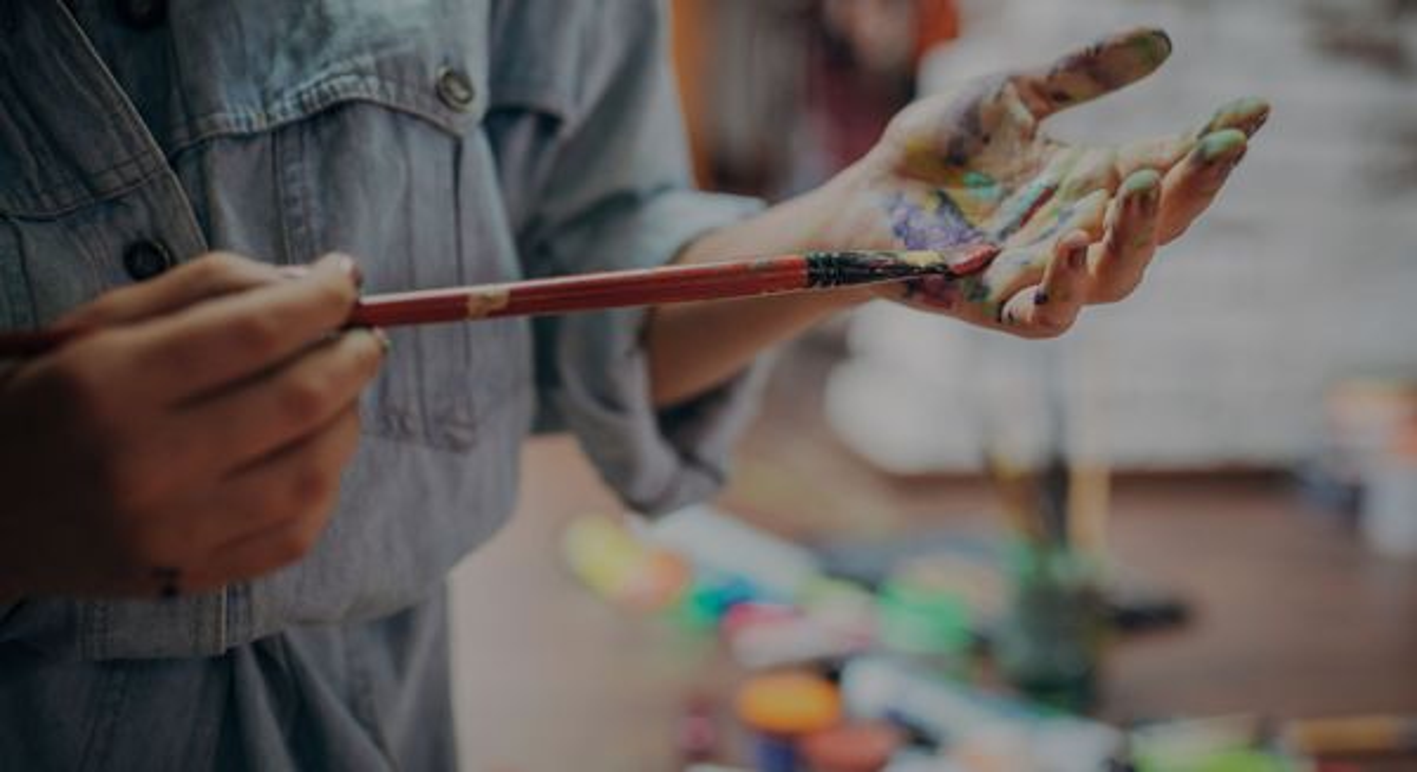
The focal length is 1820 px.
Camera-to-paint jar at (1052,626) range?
Depth: 115.4 centimetres.
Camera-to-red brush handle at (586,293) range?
Depth: 65.3 centimetres.
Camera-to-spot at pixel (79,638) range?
Depth: 66.8 centimetres.
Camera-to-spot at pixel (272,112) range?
Depth: 71.2 centimetres.
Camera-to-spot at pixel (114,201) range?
Depth: 67.7 centimetres.
